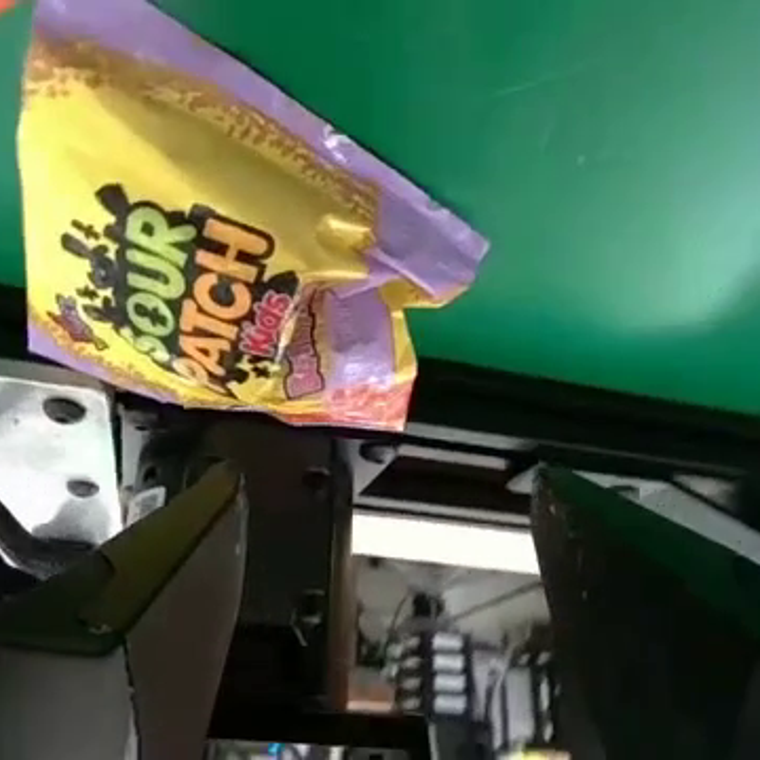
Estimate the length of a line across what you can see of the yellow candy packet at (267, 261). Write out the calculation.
True span ≈ 7.1 cm
Opposite edges: (18, 143), (409, 328)
Apparent span = √((409 − 18)² + (328 − 143)²) = 433 px
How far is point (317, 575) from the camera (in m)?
0.132
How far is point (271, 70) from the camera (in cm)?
9.9
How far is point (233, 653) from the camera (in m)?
0.129
